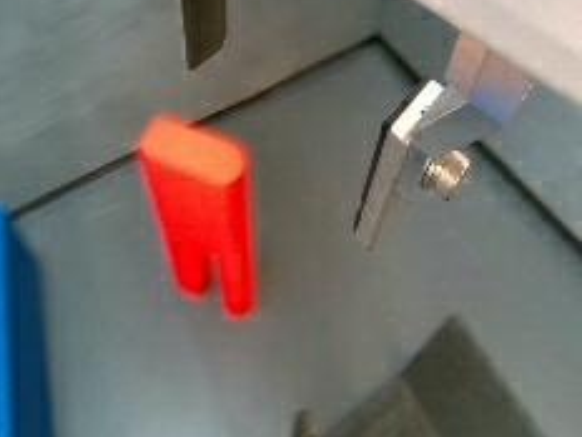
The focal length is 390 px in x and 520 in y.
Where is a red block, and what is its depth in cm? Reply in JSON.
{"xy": [196, 179], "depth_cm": 18.0}
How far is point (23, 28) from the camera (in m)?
0.282
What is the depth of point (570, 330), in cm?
24.1
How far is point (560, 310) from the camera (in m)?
0.248
